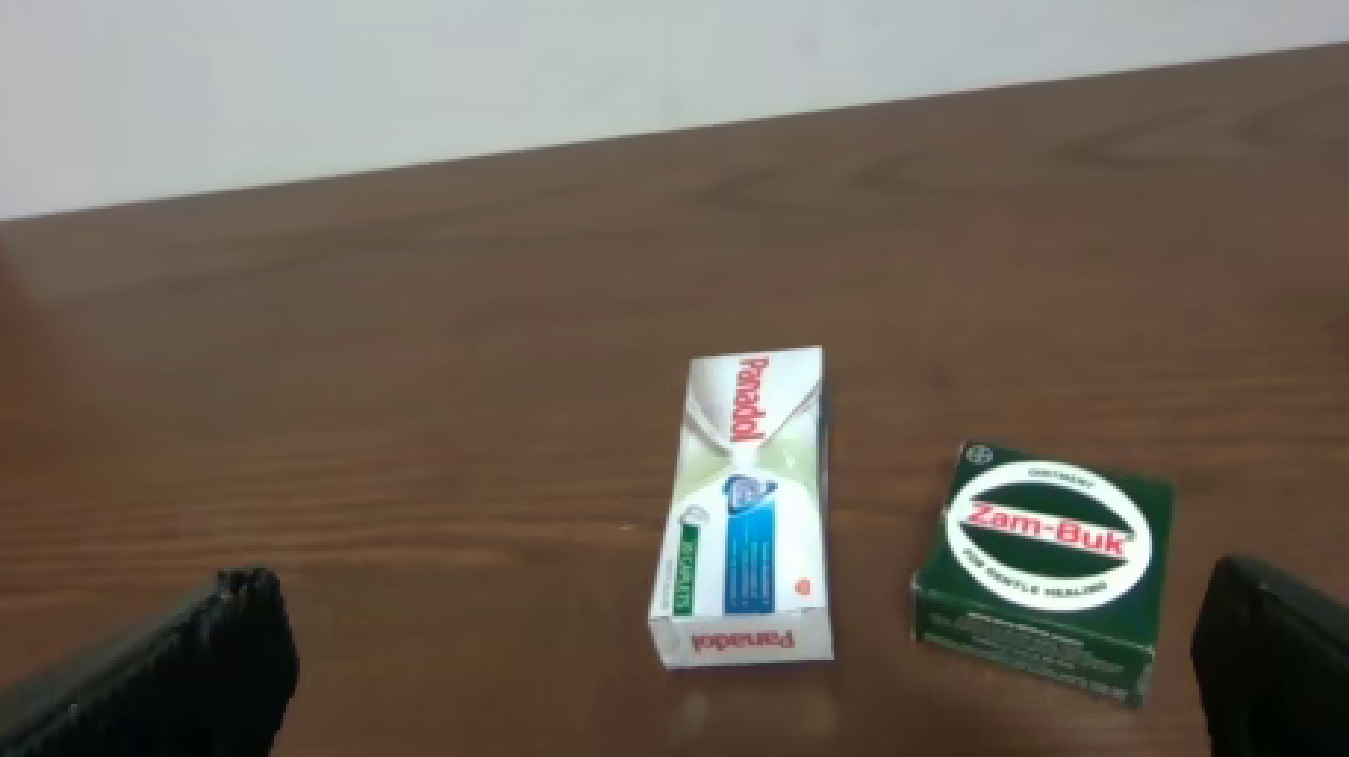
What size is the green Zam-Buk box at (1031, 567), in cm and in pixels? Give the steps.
Physical size ~ 6.1 cm
Endpoints: (931, 545), (1161, 597)
Size in the image = sqrt((1161 - 931)**2 + (597 - 545)**2) = 236 px
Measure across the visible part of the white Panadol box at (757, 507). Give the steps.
Physical size ~ 4.7 cm
Endpoints: (669, 510), (822, 505)
Size in the image = sqrt((822 - 669)**2 + (510 - 505)**2) = 153 px
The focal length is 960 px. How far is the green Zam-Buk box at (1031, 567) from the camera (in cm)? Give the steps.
Distance from the camera = focal length * physical size / size in the image = 960 * 6.1 / 236 = 24.8 cm
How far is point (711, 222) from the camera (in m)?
0.506
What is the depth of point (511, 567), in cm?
32.3
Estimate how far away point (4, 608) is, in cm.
33.9
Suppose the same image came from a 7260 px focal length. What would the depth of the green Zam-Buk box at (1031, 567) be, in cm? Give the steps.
Distance from the camera = focal length * physical size / size in the image = 7260 * 6.1 / 236 = 187.7 cm
